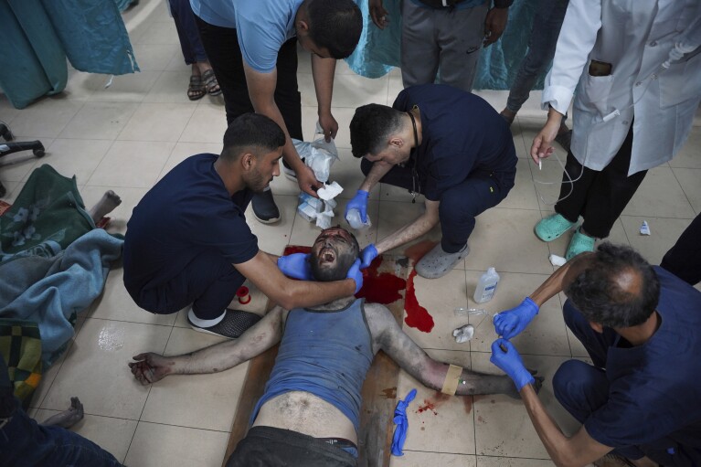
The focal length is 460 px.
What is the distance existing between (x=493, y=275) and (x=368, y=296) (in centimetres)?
63

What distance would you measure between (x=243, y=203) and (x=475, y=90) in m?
2.35

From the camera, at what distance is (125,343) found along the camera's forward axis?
2.26 m

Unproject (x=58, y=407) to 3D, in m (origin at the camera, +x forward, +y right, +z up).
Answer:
(2.06, -1.32, -0.78)

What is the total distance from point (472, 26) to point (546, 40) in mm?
609

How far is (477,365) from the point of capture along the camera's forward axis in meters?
2.12

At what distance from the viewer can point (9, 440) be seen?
126 cm

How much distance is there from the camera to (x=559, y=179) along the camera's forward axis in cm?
295

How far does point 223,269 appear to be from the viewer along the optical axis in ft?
6.70

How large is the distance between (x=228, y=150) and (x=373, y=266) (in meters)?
1.09

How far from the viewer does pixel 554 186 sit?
9.52ft

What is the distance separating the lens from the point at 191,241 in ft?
5.56

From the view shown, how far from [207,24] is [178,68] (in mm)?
1987

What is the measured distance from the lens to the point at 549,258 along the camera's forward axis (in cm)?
254

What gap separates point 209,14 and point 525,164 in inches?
83.1

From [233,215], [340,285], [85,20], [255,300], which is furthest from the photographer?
[85,20]

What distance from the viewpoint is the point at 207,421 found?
78.4 inches

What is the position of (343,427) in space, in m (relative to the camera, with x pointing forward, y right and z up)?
(1.65, -0.03, -0.70)

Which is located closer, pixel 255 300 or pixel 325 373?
pixel 325 373

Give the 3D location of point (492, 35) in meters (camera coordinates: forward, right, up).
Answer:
(2.68, 0.83, 1.16)

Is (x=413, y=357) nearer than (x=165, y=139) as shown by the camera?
Yes

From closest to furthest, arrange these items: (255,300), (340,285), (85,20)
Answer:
(340,285) < (255,300) < (85,20)

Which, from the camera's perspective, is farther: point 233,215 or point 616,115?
point 616,115
